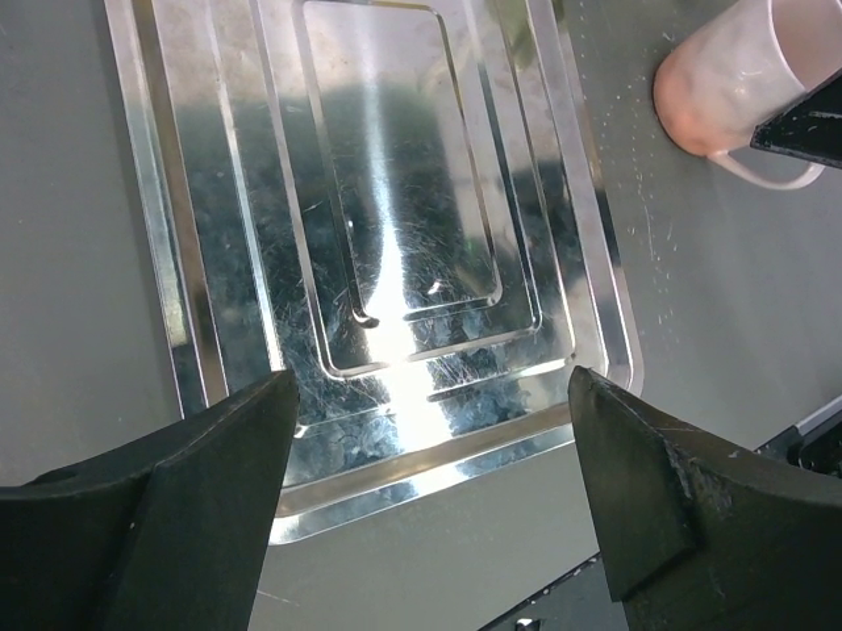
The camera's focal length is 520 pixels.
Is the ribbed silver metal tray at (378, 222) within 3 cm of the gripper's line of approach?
No.
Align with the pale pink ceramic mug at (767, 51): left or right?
right
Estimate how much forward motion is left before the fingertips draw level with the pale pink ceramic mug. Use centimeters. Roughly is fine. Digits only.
22
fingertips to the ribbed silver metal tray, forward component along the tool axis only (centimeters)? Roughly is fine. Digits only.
13
